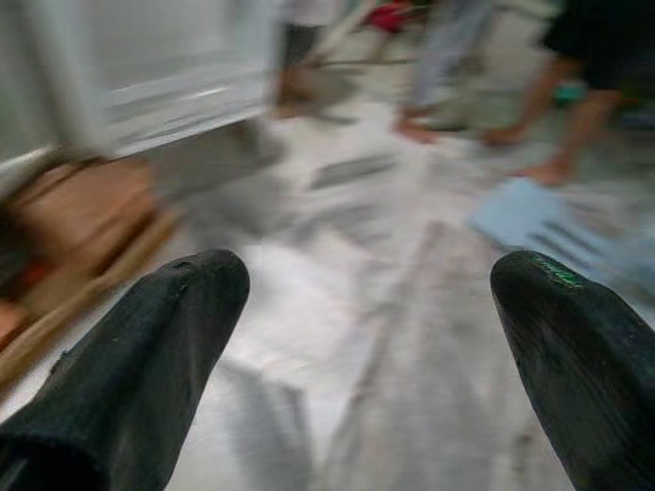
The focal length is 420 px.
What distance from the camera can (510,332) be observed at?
9.5cm

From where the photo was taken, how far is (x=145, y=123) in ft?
2.678

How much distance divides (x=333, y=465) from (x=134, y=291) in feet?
2.647

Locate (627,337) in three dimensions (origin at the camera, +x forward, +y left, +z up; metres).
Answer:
(0.063, -0.046, -0.014)

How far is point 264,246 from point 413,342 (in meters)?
0.416

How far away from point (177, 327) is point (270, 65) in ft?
3.258

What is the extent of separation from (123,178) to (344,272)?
52.6cm

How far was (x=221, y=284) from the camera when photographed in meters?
0.085

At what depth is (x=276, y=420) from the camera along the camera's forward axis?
786 mm

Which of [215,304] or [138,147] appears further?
[138,147]

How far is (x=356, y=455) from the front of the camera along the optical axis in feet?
2.567

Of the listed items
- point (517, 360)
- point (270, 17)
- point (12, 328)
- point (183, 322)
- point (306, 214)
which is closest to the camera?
point (183, 322)

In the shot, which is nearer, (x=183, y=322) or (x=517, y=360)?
(x=183, y=322)

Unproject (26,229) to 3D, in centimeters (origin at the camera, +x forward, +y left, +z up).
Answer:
(78.4, 57.6, 2.4)

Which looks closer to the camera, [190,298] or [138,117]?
[190,298]

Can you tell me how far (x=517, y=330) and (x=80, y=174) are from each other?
0.889 m

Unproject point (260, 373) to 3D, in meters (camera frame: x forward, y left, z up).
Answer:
(0.828, 0.135, -0.264)

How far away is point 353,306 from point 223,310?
0.882 metres

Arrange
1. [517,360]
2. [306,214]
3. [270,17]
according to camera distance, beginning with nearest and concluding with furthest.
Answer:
[517,360] < [270,17] < [306,214]

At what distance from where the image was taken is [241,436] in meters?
0.757

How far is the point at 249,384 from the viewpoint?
812 millimetres

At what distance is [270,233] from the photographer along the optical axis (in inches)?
40.61

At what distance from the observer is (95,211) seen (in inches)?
30.48
